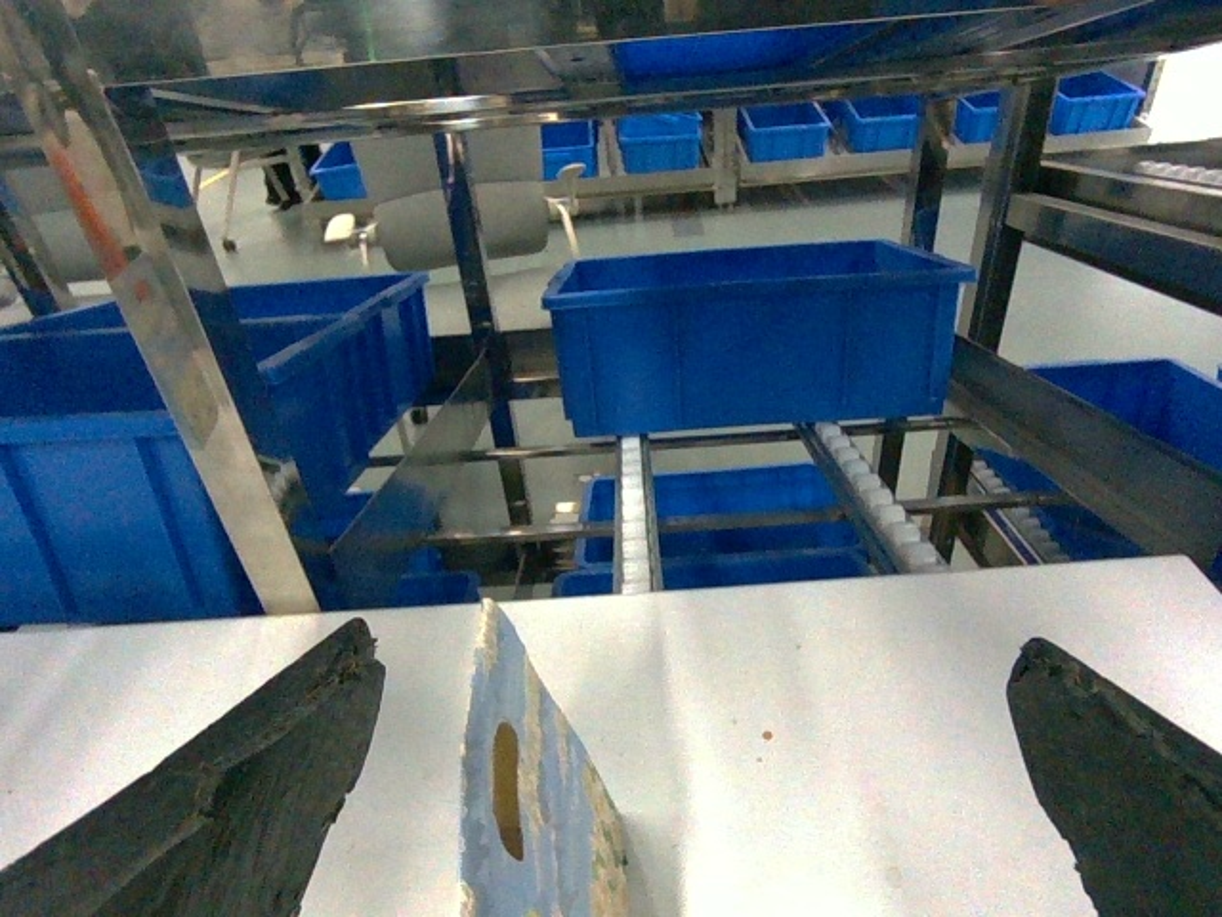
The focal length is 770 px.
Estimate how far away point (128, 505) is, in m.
0.535
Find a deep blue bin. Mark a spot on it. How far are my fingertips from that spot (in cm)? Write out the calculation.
Where the fingertips would meet: pixel (692, 643), depth ≈ 10.1 cm
Deep blue bin: pixel (829, 329), depth ≈ 84.1 cm
Forward = object depth − fingertip depth = 84.1 − 10.1 = 74.0 cm
Right of the fingertips ≈ 21.7 cm
Down from the fingertips ≈ -17.9 cm
Total distance = √(forward² + right² + down²) = √(74.0² + 21.7² + (-17.9)²) = 79.2 cm
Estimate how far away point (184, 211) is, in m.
0.375
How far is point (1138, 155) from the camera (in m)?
1.074
